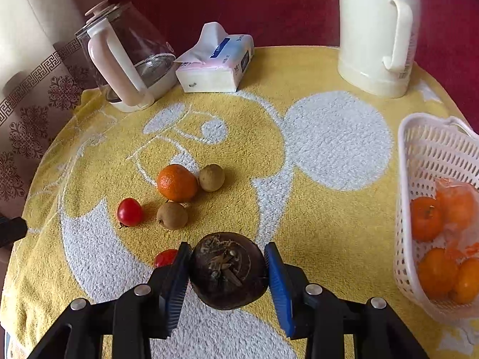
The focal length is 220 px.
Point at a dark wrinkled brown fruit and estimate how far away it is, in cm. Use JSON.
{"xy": [227, 269], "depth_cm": 10.1}
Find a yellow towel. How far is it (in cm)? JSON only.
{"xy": [305, 146], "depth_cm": 21.8}
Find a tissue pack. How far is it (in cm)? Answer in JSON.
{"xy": [215, 66], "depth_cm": 27.0}
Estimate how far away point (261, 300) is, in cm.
15.7
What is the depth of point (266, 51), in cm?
33.9
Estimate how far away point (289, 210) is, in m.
0.190
